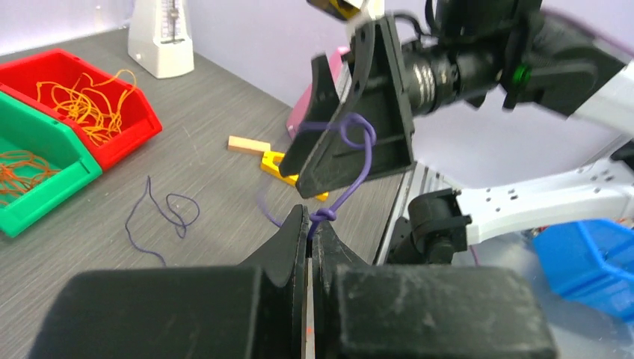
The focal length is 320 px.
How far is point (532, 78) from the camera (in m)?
0.25
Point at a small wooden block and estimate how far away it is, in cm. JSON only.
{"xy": [247, 146], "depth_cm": 57.7}
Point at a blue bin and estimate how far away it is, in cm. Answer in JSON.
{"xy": [584, 250], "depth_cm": 58.0}
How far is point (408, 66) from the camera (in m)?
0.25
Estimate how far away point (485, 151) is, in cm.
69.3
